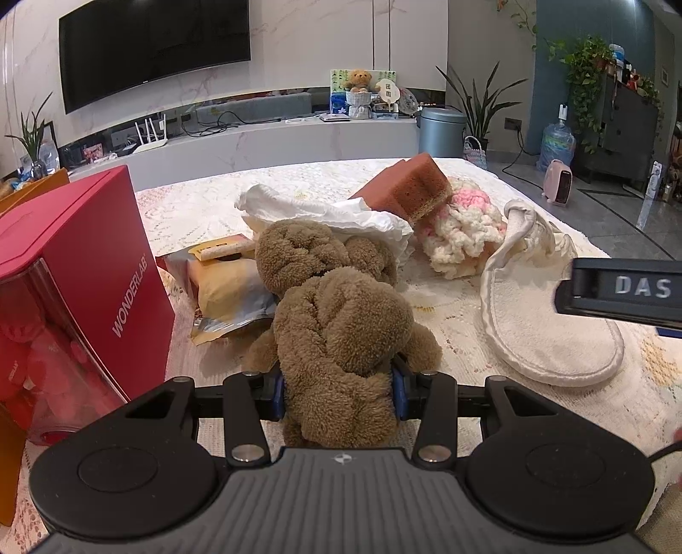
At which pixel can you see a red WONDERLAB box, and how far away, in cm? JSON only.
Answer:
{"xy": [85, 273], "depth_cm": 9.5}

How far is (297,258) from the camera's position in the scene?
139mm

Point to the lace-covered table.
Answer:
[469,324]

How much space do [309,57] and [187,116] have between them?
0.723 m

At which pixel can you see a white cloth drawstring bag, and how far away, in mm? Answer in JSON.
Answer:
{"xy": [550, 324], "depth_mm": 182}

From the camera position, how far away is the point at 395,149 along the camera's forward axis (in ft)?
5.004

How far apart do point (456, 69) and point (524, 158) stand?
840 millimetres

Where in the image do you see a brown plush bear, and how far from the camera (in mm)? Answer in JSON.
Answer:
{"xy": [341, 324], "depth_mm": 108}

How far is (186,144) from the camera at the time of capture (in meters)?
1.295

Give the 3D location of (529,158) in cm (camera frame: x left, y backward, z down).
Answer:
(-136.4, -191.3, -91.7)

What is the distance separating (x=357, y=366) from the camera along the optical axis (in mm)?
104

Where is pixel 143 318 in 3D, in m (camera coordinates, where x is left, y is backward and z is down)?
(0.111, -0.151, 0.019)

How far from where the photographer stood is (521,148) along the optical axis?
6.139 feet

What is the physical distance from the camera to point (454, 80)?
154.1 cm

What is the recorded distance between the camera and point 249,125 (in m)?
1.439

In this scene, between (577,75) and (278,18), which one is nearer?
(278,18)

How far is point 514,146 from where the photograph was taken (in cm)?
186.2

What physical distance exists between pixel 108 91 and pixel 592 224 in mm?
2565

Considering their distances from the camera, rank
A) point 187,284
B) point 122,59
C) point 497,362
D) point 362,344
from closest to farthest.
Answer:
1. point 362,344
2. point 497,362
3. point 187,284
4. point 122,59

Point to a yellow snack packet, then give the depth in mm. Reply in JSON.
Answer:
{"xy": [230, 290], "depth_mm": 174}

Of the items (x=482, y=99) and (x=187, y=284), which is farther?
(x=482, y=99)

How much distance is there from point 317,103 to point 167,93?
84.1 centimetres

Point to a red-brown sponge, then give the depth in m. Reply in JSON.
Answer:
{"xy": [409, 188], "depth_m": 0.201}
